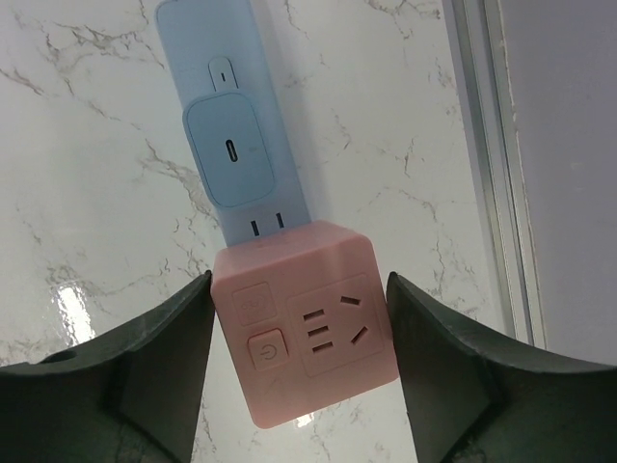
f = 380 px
**Please tell me the depth of pixel [459, 359] as seen from the camera. Tell me briefly.**
The distance between the lens and pixel [459, 359] is 78 millimeters.

**Please tell me the depth of pixel [56, 107] as seen from the camera. Tell me briefly.**
The distance between the lens and pixel [56, 107] is 186 millimeters.

**Please tell me the depth of pixel [30, 204] as seen from the camera. Tell me briefly.**
The distance between the lens and pixel [30, 204] is 188 millimeters.

**Please tell me the depth of pixel [246, 124] as seen from the camera. Tell me briefly.**
The distance between the lens and pixel [246, 124] is 142 millimeters.

**Please tell me the depth of pixel [272, 31] as seen from the camera. Tell me briefly.**
The distance between the lens and pixel [272, 31] is 204 millimeters.

